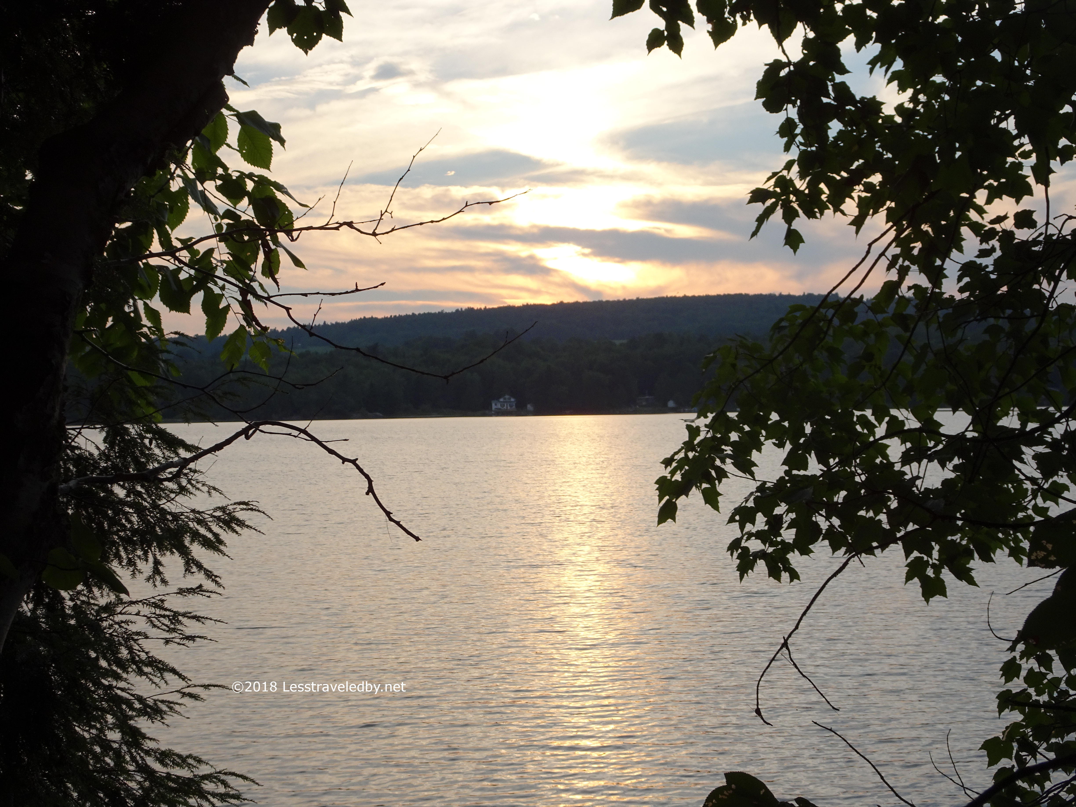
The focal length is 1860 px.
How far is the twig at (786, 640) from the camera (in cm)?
370.0
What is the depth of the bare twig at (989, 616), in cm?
320.0
